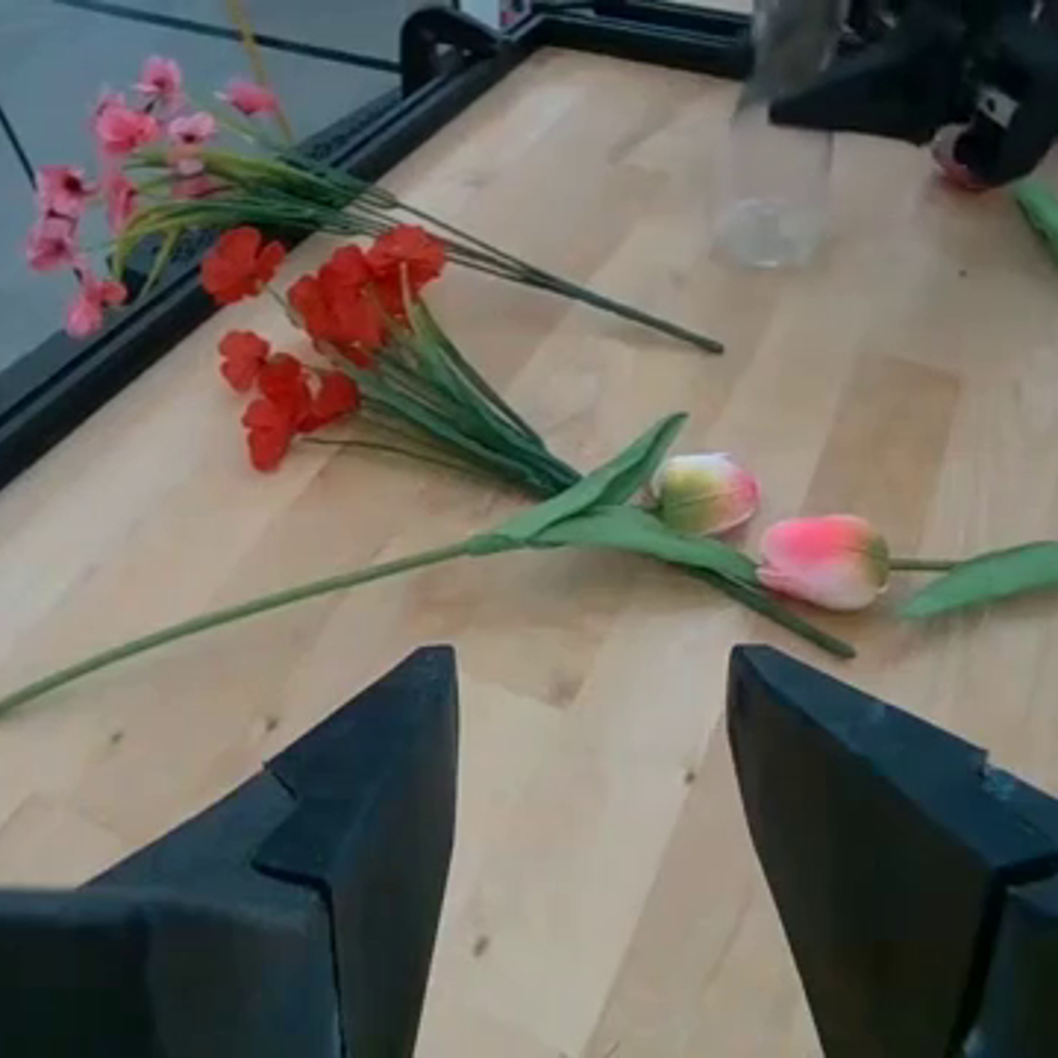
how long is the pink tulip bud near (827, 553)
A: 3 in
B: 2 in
B
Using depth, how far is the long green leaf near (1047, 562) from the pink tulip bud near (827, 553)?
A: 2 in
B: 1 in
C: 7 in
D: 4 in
D
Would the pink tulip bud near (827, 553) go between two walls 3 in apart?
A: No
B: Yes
B
